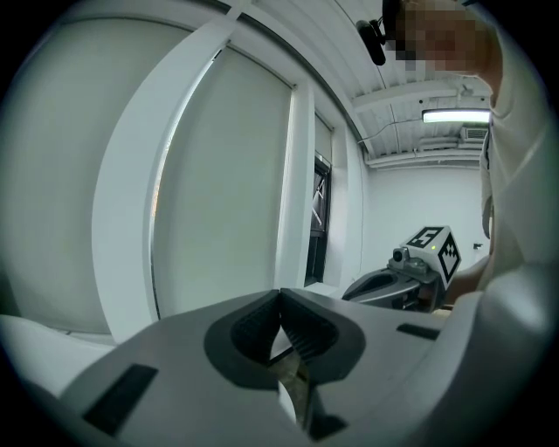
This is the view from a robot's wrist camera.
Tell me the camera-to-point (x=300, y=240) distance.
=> 85.4 cm.
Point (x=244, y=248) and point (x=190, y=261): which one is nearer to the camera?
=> Point (x=190, y=261).
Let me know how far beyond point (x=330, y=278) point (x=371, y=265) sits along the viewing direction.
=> 78.8 cm.
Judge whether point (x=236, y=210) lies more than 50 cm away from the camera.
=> Yep.
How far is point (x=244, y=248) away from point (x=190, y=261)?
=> 31.8 cm.
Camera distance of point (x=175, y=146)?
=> 49.2 cm.
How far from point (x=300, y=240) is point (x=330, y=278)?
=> 99.9 cm.
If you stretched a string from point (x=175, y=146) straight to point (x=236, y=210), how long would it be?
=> 47.0 cm.
